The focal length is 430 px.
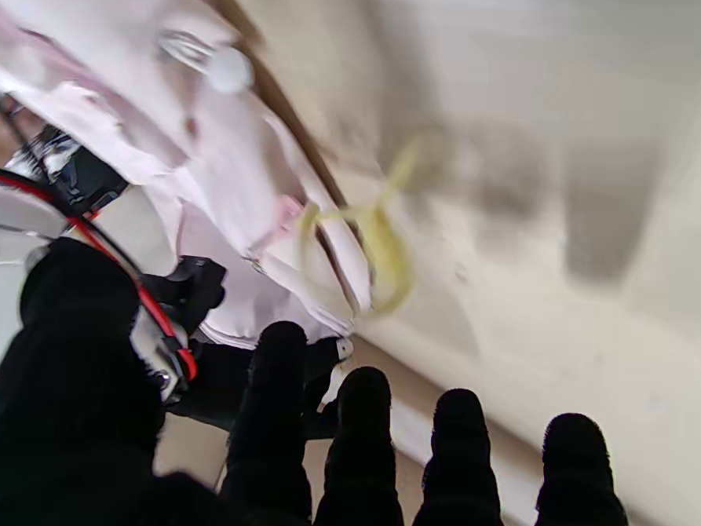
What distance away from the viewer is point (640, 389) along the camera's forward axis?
205mm

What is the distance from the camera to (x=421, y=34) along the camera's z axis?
0.125 metres

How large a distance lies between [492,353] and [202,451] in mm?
432

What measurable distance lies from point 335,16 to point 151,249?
2.826 ft

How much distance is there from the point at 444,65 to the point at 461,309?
0.624 feet

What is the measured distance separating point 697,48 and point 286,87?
0.161m

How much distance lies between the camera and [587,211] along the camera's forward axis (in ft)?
0.445

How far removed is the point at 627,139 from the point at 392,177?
111mm

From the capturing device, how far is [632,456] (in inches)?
11.54

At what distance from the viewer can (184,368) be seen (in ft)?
0.860

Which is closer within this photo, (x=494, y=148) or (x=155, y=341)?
(x=494, y=148)

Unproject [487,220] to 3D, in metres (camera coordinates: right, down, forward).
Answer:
(0.058, -0.018, 0.179)

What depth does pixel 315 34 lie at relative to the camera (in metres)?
0.157

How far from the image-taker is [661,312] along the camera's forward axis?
0.488ft

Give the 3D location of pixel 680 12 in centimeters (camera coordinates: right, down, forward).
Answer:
(6.2, -4.7, 7.8)

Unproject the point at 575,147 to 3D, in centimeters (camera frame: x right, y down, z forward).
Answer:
(6.4, -3.3, 11.9)

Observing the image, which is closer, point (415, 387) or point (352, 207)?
point (352, 207)

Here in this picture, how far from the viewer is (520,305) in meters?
0.222

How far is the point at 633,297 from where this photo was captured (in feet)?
0.502

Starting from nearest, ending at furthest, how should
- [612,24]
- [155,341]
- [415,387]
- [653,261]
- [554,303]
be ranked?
[612,24], [653,261], [554,303], [155,341], [415,387]

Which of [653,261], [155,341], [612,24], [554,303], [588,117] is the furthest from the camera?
[155,341]

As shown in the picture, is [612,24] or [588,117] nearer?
[612,24]

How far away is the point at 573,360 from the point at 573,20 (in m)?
0.193
